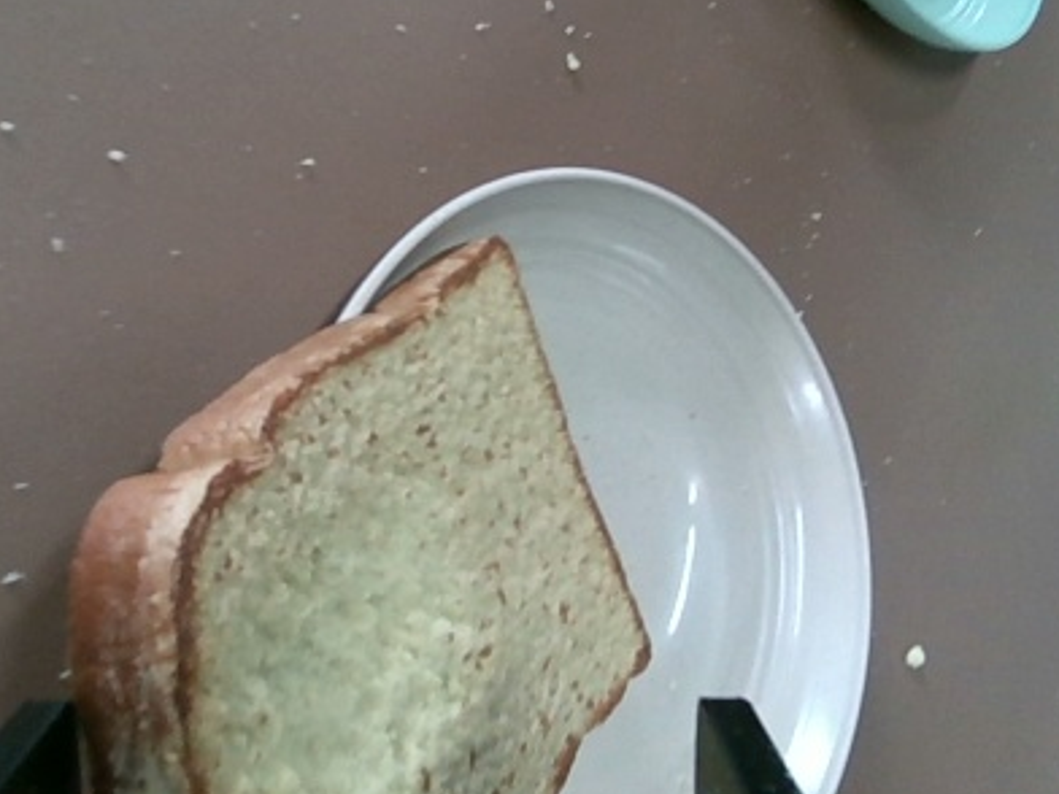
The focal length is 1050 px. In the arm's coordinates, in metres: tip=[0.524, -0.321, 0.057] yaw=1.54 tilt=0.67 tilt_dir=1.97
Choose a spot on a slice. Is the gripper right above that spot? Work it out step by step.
Slice: pixel (355, 622)
Where the gripper would land: (336, 705)
Gap right in the image: about 0.006 m
Gap up in the image: about 0.013 m
Image right, in the arm's axes = (cos(yaw), sin(yaw)) = (cos(1.54), sin(1.54)) = (0.031, 1.000)
Image up, in the arm's axes = (-sin(yaw), cos(yaw)) = (-1.000, 0.031)
Move = gap right * image right + gap up * image up = 0.006 * (0.031, 1.000) + 0.013 * (-1.000, 0.031) = (-0.013, 0.006) m
Target = tip + move = (0.524, -0.321) + (-0.013, 0.006) = (0.511, -0.315) m
Distance to move = sqrt((-0.013)^2 + 0.006^2) = 0.014 m
Lined up (within 0.02 m)? 0.014 < 0.02, so yes
